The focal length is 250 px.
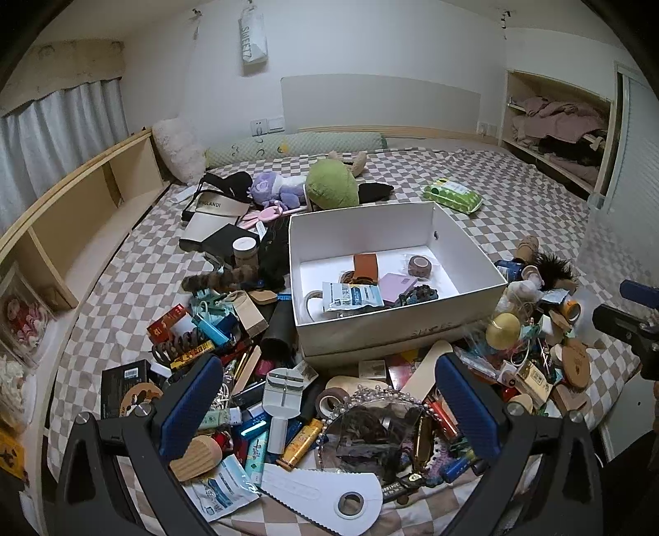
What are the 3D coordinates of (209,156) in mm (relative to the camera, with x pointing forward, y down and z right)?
(944, -556, -526)

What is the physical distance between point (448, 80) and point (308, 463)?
163.5 centimetres

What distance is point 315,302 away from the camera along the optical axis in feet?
1.236

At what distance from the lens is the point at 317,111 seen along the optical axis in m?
1.052

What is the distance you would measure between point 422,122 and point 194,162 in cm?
116.5

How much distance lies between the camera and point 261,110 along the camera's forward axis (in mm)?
1007

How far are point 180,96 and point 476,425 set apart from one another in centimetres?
147.7

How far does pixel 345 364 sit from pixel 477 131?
1595 mm

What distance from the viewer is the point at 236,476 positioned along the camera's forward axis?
0.195 m

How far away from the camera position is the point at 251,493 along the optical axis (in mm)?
184

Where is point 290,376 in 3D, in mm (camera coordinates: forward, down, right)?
(270, 106, -41)

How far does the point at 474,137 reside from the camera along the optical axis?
3.862 ft

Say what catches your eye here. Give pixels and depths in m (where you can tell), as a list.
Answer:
- yellow lighter (300, 444): 0.235 m
- white shoebox (396, 330)

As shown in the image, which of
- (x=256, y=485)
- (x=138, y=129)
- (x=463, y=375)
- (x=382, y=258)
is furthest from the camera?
(x=138, y=129)

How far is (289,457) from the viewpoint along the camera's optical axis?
0.225 metres

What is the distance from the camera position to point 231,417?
0.768ft

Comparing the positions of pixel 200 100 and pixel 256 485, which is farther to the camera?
pixel 200 100

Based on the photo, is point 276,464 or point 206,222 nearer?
point 276,464
